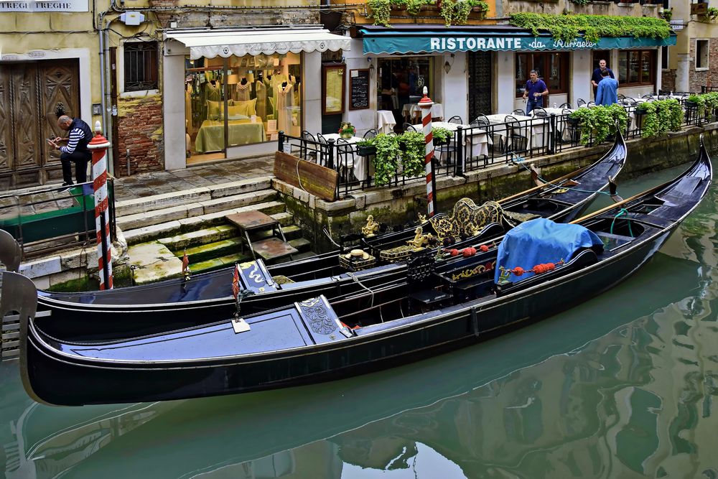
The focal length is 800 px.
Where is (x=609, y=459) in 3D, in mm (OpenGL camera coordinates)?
(1926, -1686, -6102)

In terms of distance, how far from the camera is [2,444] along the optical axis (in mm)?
6297

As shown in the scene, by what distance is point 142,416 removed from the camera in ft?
21.9

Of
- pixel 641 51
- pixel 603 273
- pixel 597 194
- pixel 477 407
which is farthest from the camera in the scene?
pixel 641 51

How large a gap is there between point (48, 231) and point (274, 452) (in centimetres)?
336

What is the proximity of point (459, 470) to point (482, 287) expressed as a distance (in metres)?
2.58

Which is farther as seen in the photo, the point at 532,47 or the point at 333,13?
the point at 532,47

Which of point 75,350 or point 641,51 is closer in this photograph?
point 75,350

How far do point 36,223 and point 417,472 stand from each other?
14.5 feet

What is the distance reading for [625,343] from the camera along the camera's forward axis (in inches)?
320

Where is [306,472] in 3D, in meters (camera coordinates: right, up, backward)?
(-0.40, -1.79, -6.09)

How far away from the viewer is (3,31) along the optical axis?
975 cm

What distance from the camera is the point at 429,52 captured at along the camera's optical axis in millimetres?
13445

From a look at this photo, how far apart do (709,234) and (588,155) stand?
2.80m

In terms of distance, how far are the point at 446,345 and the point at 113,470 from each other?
3.13m

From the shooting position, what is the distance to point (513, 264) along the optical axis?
26.7ft

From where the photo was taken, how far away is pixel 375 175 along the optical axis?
1038cm

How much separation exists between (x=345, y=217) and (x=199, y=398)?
4.00m

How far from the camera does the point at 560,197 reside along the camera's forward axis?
35.8 ft

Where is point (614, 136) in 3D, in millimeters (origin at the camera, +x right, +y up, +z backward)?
(4564, 1836, -14219)

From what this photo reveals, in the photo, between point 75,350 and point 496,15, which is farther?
point 496,15

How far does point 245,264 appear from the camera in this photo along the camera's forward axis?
781 cm

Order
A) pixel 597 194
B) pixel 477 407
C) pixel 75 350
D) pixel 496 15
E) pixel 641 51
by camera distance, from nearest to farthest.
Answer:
1. pixel 75 350
2. pixel 477 407
3. pixel 597 194
4. pixel 496 15
5. pixel 641 51
